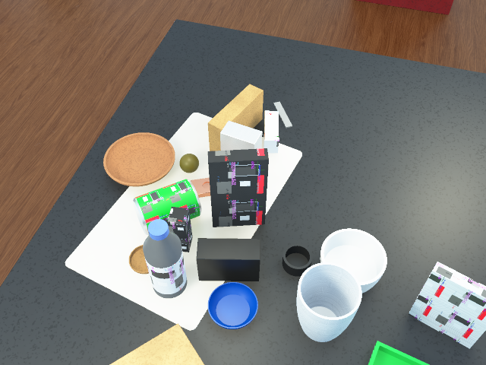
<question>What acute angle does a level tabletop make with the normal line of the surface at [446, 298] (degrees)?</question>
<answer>Approximately 0°.</answer>
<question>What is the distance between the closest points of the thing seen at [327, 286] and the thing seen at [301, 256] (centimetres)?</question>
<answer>Approximately 5.2 centimetres.</answer>
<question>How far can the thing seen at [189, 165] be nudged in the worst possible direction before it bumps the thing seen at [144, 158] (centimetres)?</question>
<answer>Approximately 1.1 centimetres.</answer>
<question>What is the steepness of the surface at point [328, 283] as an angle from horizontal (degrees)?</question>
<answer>Approximately 84°.</answer>
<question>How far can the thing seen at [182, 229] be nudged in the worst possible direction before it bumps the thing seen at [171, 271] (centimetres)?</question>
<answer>Approximately 3.5 centimetres.</answer>
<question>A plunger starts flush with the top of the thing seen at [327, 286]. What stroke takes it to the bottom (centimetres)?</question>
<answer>Approximately 11.3 centimetres.</answer>
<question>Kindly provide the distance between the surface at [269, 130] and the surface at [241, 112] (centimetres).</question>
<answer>Approximately 7.4 centimetres.</answer>
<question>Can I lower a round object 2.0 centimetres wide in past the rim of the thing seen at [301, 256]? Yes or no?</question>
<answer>Yes.</answer>
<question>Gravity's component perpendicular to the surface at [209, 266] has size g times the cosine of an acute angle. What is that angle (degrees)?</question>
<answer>Approximately 90°.</answer>
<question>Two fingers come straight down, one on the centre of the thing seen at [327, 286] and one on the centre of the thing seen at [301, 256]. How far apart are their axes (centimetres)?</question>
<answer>Approximately 11.8 centimetres.</answer>
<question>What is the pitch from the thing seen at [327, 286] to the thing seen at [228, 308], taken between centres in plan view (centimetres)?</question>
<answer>Approximately 14.7 centimetres.</answer>
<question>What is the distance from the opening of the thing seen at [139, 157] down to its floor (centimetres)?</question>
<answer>Approximately 2.1 centimetres.</answer>
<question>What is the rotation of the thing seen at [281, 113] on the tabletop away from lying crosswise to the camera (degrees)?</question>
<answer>Approximately 73°.</answer>
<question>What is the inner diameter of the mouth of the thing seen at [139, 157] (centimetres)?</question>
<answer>Approximately 13.6 centimetres.</answer>
